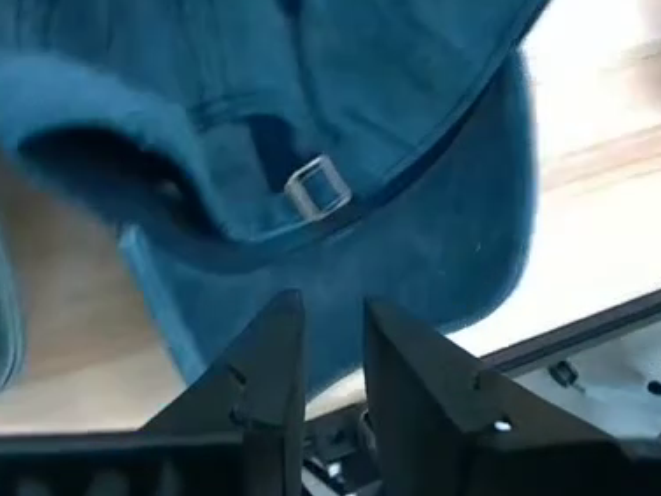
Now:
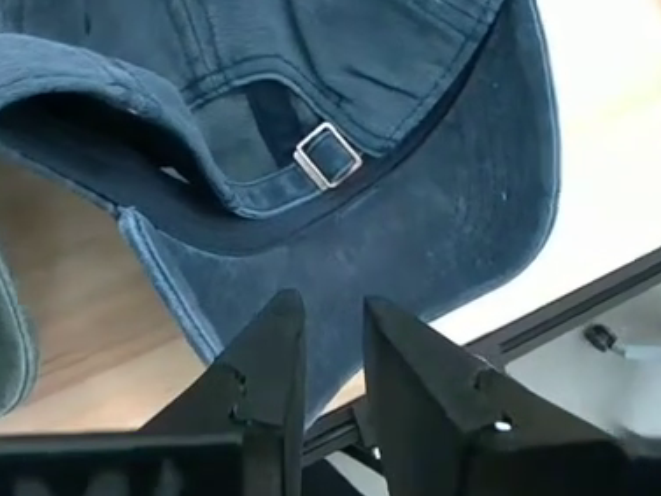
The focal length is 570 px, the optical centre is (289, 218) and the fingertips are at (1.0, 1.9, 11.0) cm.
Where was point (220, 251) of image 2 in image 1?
[207, 270]
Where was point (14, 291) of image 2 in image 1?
[13, 287]
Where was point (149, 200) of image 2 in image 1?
[148, 221]
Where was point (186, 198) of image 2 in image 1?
[182, 219]
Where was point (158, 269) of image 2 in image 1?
[150, 282]
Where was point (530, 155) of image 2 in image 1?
[506, 211]
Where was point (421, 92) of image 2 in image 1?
[413, 140]
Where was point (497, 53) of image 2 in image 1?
[486, 115]
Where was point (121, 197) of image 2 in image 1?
[124, 216]
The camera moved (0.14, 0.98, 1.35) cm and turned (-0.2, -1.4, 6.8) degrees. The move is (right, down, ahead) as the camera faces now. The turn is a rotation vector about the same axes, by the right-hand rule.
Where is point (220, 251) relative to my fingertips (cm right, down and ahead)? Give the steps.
Match in image 1: (207, 270)
Lens distortion: small
Corrected for the turn = (207, 270) rotated by (0.2, 1.4, -6.8) degrees = (228, 276)
Disparity in y = 276 − 251 = 25 px
Pixels from centre = 276 − 218 = 58 px
Depth = (focal length × move down − pixels from centre × move ahead) ÷ disparity = (570 × 0.98 − 58 × 1.35) ÷ 25 = (558.6 − 78.3) ÷ 25 = 480.3 ÷ 25 = 19.2 cm
Right of the camera = (x − centre x) × depth ÷ focal length = (220 − 289) × 19.2 ÷ 570 = -2.3 cm
Down from the camera = (y − centre y) × depth ÷ focal length = (251 − 218) × 19.2 ÷ 570 = 1.1 cm
From the fingertips = (right, down, depth) − fingertips = (-2.3, 1.1, 19.2) − (1.0, 1.9, 11.0) = (-3.3, -0.8, 8.2) cm
Between the fingers? no
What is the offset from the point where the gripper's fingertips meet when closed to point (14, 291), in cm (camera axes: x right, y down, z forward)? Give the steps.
Match in image 1: (13, 287)
Lens distortion: small
Corrected for the turn = (13, 287) rotated by (0.2, 1.4, -6.8) degrees = (40, 315)
Disparity in x = 40 − 14 = 26 px
Pixels from centre = 40 − 289 = -249 px
Depth = (focal length × move right − pixels from centre × move ahead) ÷ disparity = (570 × 0.14 − (-249) × 1.35) ÷ 26 = (79.8 − (-336.15)) ÷ 26 = 415.95 ÷ 26 = 16.0 cm
Right of the camera = (x − centre x) × depth ÷ focal length = (14 − 289) × 16.0 ÷ 570 = -7.7 cm
Down from the camera = (y − centre y) × depth ÷ focal length = (291 − 218) × 16.0 ÷ 570 = 2.0 cm
From the fingertips = (right, down, depth) − fingertips = (-7.7, 2.0, 16.0) − (1.0, 1.9, 11.0) = (-8.7, 0.1, 5.0) cm
Between the fingers? no
